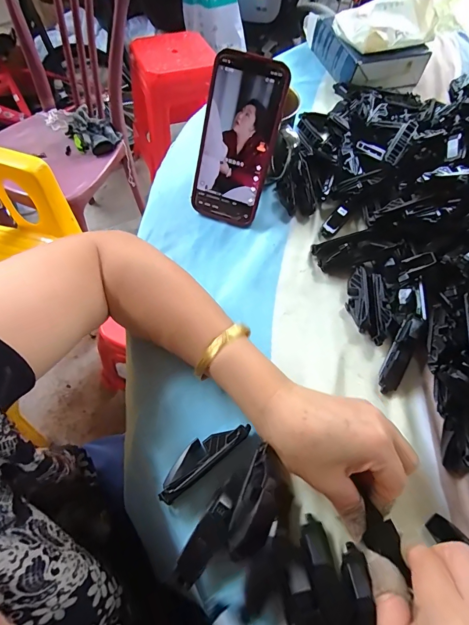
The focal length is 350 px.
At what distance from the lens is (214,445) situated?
27.6 cm

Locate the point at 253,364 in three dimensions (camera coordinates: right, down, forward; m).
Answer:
(0.014, 0.039, 0.265)

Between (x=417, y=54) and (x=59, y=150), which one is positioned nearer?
(x=417, y=54)

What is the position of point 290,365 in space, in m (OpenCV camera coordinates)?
(0.051, 0.047, 0.319)

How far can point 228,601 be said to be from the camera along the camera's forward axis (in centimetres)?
23.4

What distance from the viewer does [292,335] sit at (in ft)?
1.100

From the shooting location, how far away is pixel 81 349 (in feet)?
4.076

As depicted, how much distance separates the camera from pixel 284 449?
23.9 centimetres

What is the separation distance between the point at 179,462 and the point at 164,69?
4.792 ft

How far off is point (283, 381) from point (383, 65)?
22.01 inches

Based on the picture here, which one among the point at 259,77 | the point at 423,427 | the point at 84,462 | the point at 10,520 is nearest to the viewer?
the point at 10,520

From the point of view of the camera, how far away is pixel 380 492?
246 millimetres

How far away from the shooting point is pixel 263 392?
25.4cm

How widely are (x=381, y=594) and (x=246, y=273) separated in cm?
27.5

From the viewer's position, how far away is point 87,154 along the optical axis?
3.621ft

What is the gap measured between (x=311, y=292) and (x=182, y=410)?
0.575 feet

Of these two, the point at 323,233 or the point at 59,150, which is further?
the point at 59,150

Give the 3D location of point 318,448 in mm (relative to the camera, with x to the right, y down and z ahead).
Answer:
(55, 88, 230)

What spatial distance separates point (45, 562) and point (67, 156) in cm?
117.6

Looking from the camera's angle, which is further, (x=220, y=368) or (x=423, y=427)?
(x=423, y=427)

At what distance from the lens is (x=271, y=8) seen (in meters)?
1.822

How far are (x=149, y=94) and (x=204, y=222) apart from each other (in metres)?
1.235

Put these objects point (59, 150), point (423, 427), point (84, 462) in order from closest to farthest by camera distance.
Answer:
1. point (423, 427)
2. point (84, 462)
3. point (59, 150)
